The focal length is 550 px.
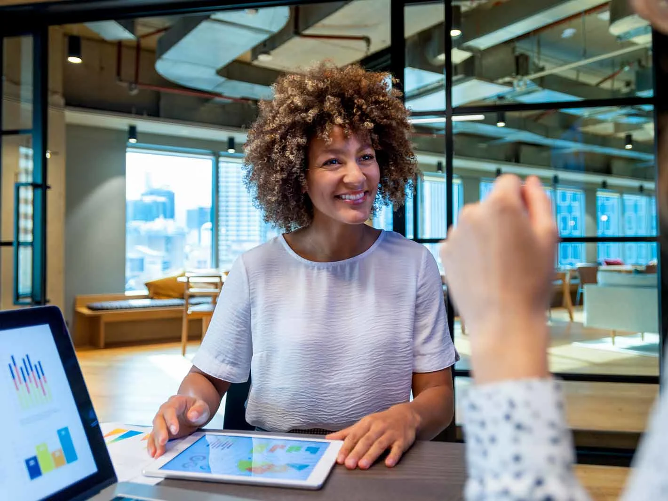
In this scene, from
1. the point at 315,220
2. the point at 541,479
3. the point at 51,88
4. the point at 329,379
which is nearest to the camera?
the point at 541,479

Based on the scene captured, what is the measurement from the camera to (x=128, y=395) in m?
4.18

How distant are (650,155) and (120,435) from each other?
2.40 metres

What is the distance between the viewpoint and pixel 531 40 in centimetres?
260

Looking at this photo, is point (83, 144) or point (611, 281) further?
point (83, 144)

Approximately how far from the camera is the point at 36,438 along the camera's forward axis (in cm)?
65

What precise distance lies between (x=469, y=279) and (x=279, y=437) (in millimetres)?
658

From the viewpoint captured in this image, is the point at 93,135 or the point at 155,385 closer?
the point at 155,385

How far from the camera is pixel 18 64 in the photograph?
9.34 ft

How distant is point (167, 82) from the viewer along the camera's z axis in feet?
23.6

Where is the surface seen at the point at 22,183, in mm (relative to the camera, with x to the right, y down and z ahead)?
(-1570, -340, 2758)

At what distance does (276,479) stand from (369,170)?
80cm

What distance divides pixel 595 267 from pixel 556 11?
123 cm

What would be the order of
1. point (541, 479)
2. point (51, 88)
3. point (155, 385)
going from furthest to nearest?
1. point (51, 88)
2. point (155, 385)
3. point (541, 479)

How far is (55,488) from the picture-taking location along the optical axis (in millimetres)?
660

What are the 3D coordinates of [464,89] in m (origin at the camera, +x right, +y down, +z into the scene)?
(0.59, -0.74, 2.50)

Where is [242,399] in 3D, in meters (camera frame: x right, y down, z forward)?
(-0.24, 0.38, 1.41)

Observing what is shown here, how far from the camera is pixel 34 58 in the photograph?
2.74 m

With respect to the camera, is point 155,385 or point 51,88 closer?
point 155,385

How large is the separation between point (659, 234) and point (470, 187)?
0.83m

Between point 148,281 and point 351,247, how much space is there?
6.68 metres

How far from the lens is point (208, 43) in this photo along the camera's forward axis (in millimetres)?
4691

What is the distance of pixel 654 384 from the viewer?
2393 mm
